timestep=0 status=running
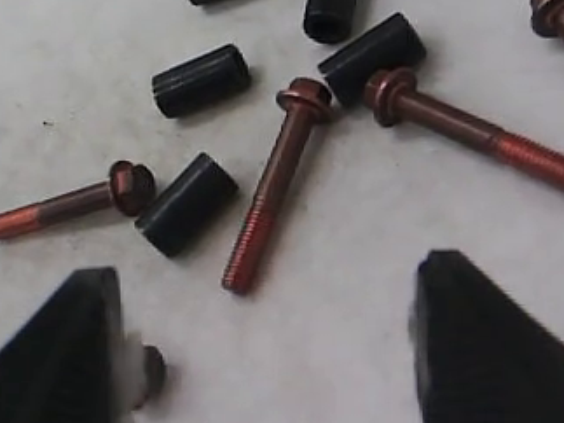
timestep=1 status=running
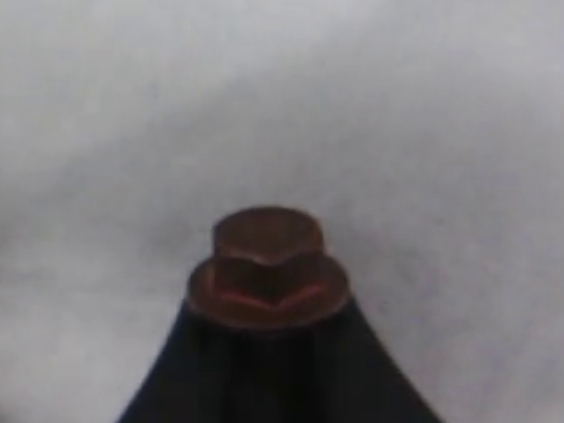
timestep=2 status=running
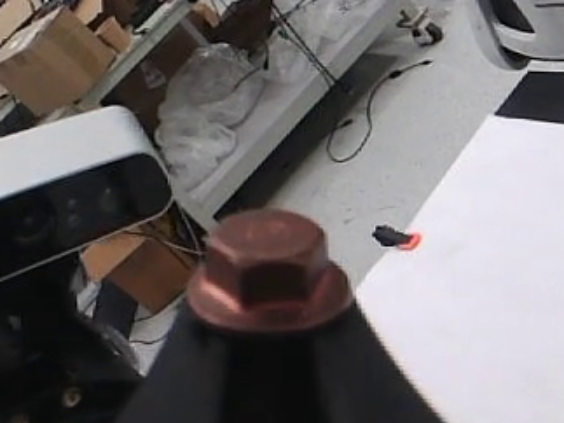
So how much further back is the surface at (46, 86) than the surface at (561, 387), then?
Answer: 64.0 inches
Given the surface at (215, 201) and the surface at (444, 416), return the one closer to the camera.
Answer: The surface at (444, 416)
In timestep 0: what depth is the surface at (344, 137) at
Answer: 11.0 inches
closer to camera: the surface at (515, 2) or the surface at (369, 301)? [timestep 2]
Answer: The surface at (369, 301)
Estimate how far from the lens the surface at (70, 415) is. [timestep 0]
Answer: 4.0 inches
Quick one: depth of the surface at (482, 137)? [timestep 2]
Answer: 33.8 inches
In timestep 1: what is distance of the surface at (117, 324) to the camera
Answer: 5.1 inches
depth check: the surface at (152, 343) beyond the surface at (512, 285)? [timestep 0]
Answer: Yep
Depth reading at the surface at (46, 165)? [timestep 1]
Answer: 4.7 inches
